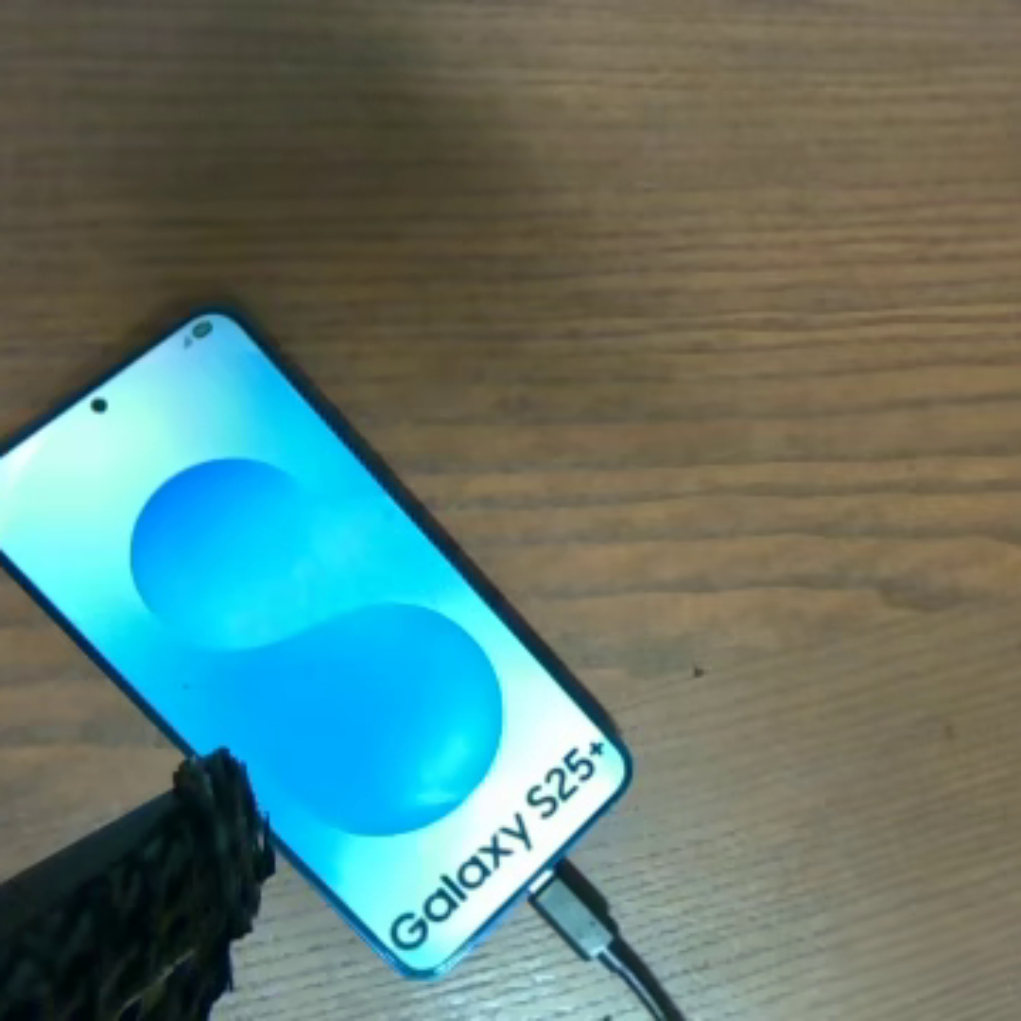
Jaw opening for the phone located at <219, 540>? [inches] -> 3.0
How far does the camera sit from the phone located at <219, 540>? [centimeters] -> 21.6
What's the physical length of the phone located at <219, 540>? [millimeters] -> 159
